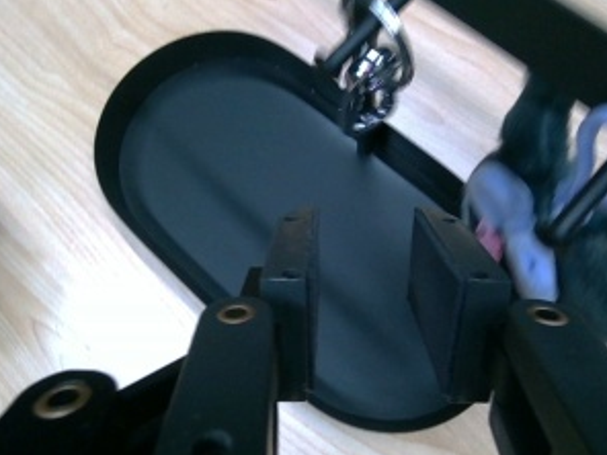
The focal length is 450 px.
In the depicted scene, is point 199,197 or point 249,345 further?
point 199,197

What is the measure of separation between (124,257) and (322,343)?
0.474 ft

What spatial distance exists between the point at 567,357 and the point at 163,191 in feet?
0.942

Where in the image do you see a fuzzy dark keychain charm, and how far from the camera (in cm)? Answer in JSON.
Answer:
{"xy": [601, 281], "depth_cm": 13.4}

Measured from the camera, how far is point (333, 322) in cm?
27.4

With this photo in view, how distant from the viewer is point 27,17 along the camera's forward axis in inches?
14.42

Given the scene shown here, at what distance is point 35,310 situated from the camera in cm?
30.4

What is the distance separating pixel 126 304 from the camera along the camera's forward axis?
0.296 meters

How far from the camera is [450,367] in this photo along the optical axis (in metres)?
0.080

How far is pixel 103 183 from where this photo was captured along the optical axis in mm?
296

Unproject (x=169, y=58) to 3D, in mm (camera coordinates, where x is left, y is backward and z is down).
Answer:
(92, -312, -116)

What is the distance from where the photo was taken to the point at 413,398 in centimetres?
25.8

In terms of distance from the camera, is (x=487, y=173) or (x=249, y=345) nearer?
(x=249, y=345)

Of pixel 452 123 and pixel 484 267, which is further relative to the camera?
pixel 452 123

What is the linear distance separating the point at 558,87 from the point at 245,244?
0.706 feet

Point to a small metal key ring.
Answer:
(378, 60)

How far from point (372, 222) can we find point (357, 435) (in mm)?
128

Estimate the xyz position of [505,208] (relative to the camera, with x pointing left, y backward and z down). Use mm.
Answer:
(-65, -140, -6)

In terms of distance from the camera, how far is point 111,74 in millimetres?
342
